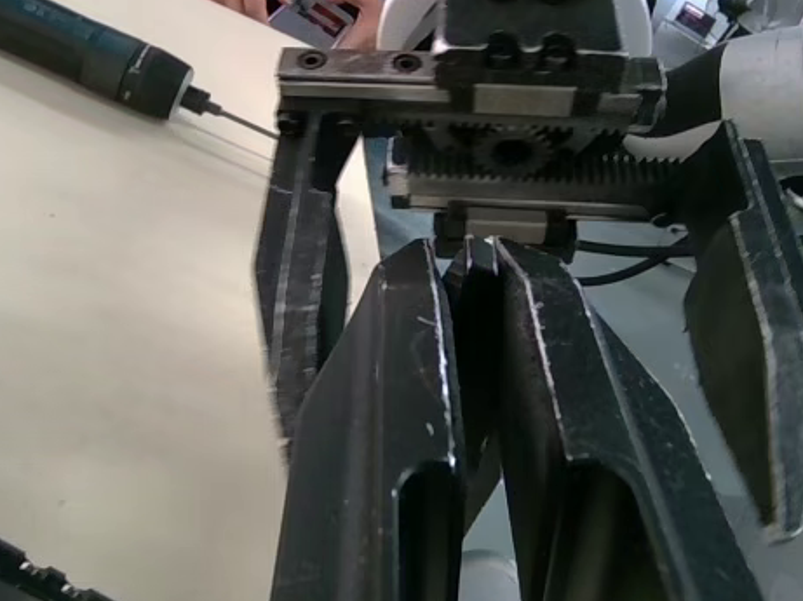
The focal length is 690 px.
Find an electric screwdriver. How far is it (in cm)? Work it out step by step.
Position in the image: (21, 20)
Opposite edges: (61, 73), (86, 18)
Span in pixels = √((86 - 61)² + (73 - 18)²) = 60 px
Actual span ≈ 3.6 cm
Distance = focal length × actual span / span in pixels = 690 × 3.6 / 60 = 41.4 cm
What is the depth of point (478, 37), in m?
0.117
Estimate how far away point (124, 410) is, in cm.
24.8
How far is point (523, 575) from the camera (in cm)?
6.7
